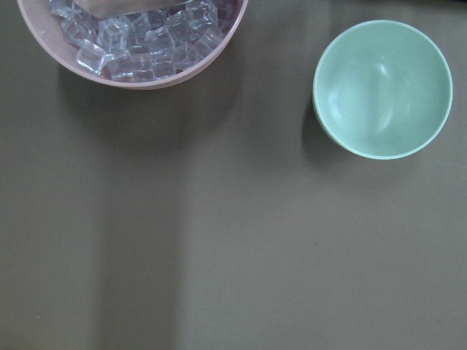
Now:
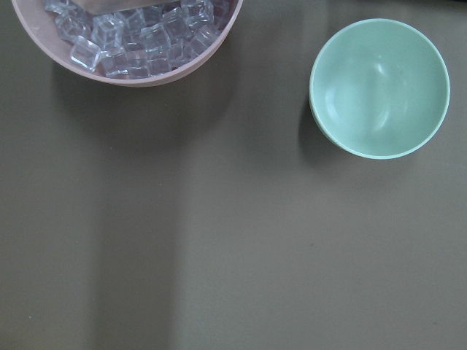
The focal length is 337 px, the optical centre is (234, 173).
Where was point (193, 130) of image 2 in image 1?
[197, 131]
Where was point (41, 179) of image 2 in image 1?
[47, 180]
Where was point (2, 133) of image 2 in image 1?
[9, 136]
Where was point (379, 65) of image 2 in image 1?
[381, 66]
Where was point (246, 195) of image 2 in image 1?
[250, 195]
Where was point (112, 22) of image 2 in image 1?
[117, 25]
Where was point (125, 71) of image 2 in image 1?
[131, 74]
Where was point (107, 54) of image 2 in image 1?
[113, 57]
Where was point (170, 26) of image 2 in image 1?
[174, 29]
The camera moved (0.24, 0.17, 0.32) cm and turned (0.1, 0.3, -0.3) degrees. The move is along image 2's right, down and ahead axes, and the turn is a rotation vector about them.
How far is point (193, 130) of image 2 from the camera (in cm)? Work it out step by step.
Same point in image 1: (197, 131)
Lens distortion: small
Without the rotation = (197, 131) rotated by (-0.1, -0.3, 0.3) degrees = (195, 131)
Parallax in x = 195 - 193 = 2 px, too small to triangulate
Depth by eye ≈ 37.1 cm
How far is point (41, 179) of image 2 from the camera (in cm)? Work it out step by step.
Same point in image 1: (47, 180)
Lens distortion: small
Without the rotation = (47, 180) rotated by (-0.1, -0.3, 0.3) degrees = (45, 180)
Parallax in x = 45 - 41 = 4 px, too small to triangulate
Depth by eye ≈ 36.5 cm
